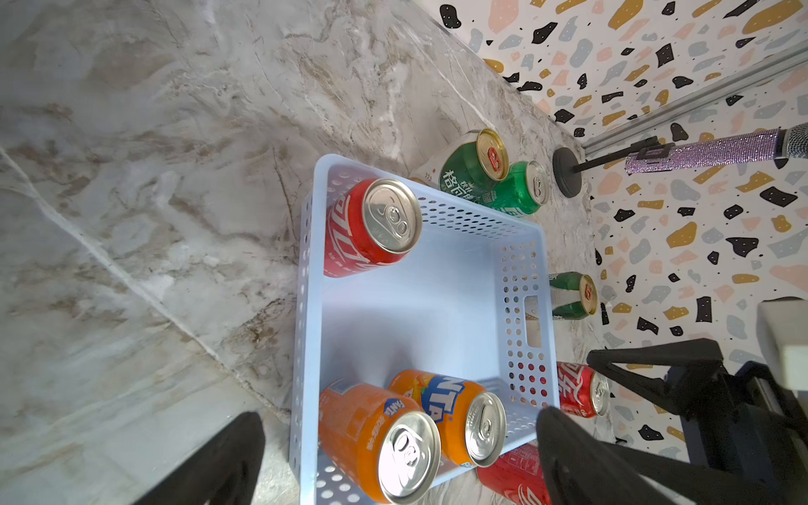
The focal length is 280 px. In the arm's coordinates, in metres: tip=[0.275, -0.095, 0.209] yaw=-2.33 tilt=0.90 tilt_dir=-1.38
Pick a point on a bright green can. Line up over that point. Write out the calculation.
Bright green can: pixel (517, 197)
Going straight down, the gripper lands at: (266, 367)
Error right in the image ≈ 0.246 m
Error up in the image ≈ 0.177 m
Image right, in the arm's axes = (cos(yaw), sin(yaw)) = (cos(-2.33), sin(-2.33)) = (-0.688, -0.725)
Image up, in the arm's axes = (-sin(yaw), cos(yaw)) = (0.725, -0.688)
Move = error right * image right + error up * image up = 0.246 * (-0.688, -0.725) + 0.177 * (0.725, -0.688) = (-0.041, -0.300) m
Goal = tip + move = (0.275, -0.095) + (-0.041, -0.300) = (0.234, -0.395) m
Length of the move = sqrt((-0.041)^2 + (-0.300)^2) = 0.303 m
Lined up before the move (within 0.02 m)? 0.303 >= 0.02, so no
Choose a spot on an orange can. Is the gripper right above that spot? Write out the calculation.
Orange can: pixel (380, 439)
Going straight down, the gripper lands at: (266, 367)
Error right in the image ≈ 0.049 m
Error up in the image ≈ -0.036 m
Image right, in the arm's axes = (cos(yaw), sin(yaw)) = (cos(-2.33), sin(-2.33)) = (-0.688, -0.725)
Image up, in the arm's axes = (-sin(yaw), cos(yaw)) = (0.725, -0.688)
Move = error right * image right + error up * image up = 0.049 * (-0.688, -0.725) + (-0.036) * (0.725, -0.688) = (-0.060, -0.011) m
Goal = tip + move = (0.275, -0.095) + (-0.060, -0.011) = (0.215, -0.106) m
Length of the move = sqrt((-0.060)^2 + (-0.011)^2) = 0.061 m
Lined up (within 0.02 m)? 0.061 >= 0.02, so no
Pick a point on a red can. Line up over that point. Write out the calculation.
Red can: pixel (374, 218)
Going straight down, the gripper lands at: (266, 367)
Error right in the image ≈ 0.037 m
Error up in the image ≈ 0.102 m
Image right, in the arm's axes = (cos(yaw), sin(yaw)) = (cos(-2.33), sin(-2.33)) = (-0.688, -0.725)
Image up, in the arm's axes = (-sin(yaw), cos(yaw)) = (0.725, -0.688)
Move = error right * image right + error up * image up = 0.037 * (-0.688, -0.725) + 0.102 * (0.725, -0.688) = (0.048, -0.097) m
Goal = tip + move = (0.275, -0.095) + (0.048, -0.097) = (0.323, -0.192) m
Length of the move = sqrt(0.048^2 + (-0.097)^2) = 0.108 m
Lined up before the move (within 0.02 m)? 0.108 >= 0.02, so no
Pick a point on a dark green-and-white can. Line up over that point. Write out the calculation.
Dark green-and-white can: pixel (573, 293)
Going straight down, the gripper lands at: (266, 367)
Error right in the image ≈ 0.356 m
Error up in the image ≈ 0.075 m
Image right, in the arm's axes = (cos(yaw), sin(yaw)) = (cos(-2.33), sin(-2.33)) = (-0.688, -0.725)
Image up, in the arm's axes = (-sin(yaw), cos(yaw)) = (0.725, -0.688)
Move = error right * image right + error up * image up = 0.356 * (-0.688, -0.725) + 0.075 * (0.725, -0.688) = (-0.191, -0.310) m
Goal = tip + move = (0.275, -0.095) + (-0.191, -0.310) = (0.084, -0.405) m
Length of the move = sqrt((-0.191)^2 + (-0.310)^2) = 0.364 m
Lined up before the move (within 0.02 m)? 0.364 >= 0.02, so no
